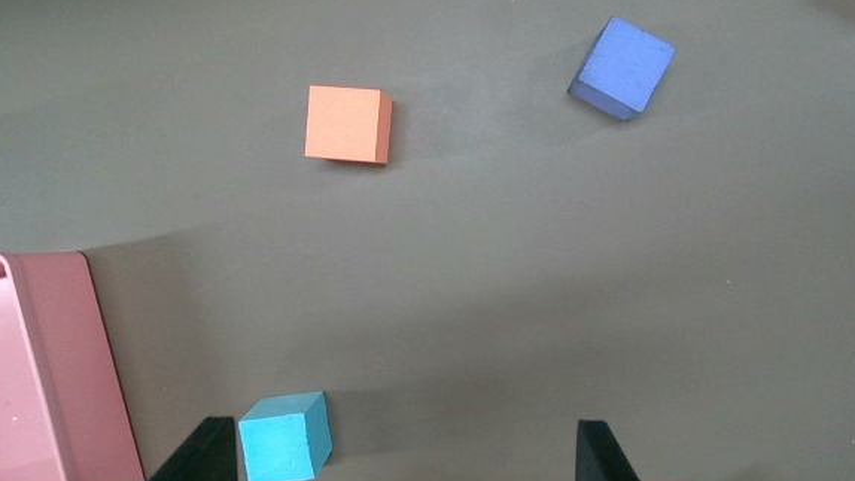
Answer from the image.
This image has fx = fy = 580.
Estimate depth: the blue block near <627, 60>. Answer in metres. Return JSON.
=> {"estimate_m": 0.465}
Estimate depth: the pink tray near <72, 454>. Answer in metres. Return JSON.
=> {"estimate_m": 0.479}
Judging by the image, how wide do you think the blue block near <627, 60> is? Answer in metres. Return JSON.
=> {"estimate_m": 0.060}
